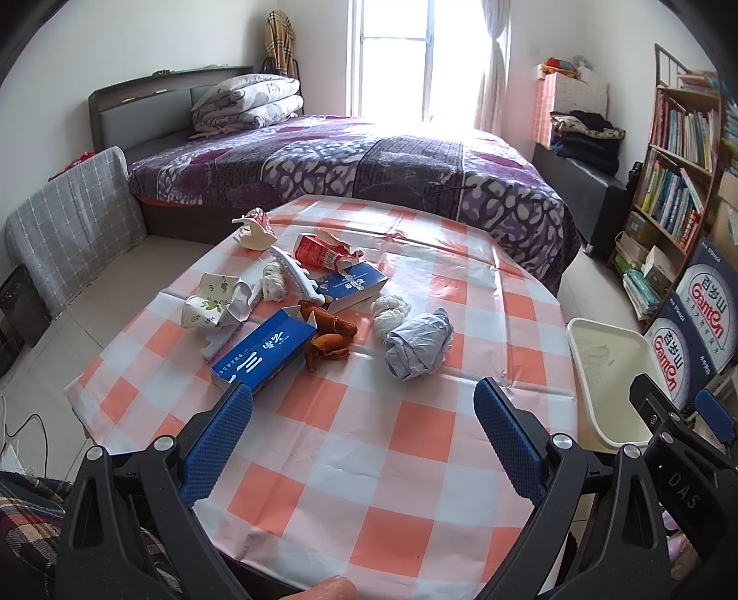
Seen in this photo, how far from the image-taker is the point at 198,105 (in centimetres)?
127.0

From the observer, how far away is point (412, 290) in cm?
40.0

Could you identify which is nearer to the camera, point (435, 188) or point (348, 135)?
point (435, 188)

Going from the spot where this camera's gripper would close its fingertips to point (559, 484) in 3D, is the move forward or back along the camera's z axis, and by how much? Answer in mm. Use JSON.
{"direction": "back", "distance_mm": 83}

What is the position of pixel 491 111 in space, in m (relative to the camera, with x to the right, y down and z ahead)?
(1.079, -1.645, 1.809)

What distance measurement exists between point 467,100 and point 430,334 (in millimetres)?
2642

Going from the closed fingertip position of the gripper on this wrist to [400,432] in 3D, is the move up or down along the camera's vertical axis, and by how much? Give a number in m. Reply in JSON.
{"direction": "down", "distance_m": 0.084}

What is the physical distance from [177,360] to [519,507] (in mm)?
403

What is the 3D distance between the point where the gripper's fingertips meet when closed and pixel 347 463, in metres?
0.139

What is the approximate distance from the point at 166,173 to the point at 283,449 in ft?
3.727

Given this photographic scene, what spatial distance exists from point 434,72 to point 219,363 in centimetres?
281.7

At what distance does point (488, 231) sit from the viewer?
0.602 meters

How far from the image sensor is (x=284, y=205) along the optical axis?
0.626 meters

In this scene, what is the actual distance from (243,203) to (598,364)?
3.295 ft

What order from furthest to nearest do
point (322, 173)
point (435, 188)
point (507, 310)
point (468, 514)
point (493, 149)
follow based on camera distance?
point (493, 149) > point (322, 173) > point (435, 188) > point (507, 310) > point (468, 514)

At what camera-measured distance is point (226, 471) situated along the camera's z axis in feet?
0.672

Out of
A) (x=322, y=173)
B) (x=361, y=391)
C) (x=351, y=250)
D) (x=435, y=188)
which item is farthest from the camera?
(x=322, y=173)

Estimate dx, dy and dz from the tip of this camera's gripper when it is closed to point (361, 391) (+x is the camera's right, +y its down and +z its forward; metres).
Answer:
(-0.002, 0.052, 0.148)

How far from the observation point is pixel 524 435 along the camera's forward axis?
0.073 meters

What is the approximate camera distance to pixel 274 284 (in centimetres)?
36.3

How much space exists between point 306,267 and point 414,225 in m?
0.239

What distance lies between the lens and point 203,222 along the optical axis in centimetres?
93.2

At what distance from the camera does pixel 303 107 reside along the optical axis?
2.325 m

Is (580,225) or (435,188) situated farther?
(580,225)

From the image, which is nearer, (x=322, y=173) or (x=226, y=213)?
(x=322, y=173)

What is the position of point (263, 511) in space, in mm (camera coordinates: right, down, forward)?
(-84, 172, 181)

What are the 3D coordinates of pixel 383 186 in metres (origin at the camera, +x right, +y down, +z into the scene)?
(0.047, -0.287, 0.645)
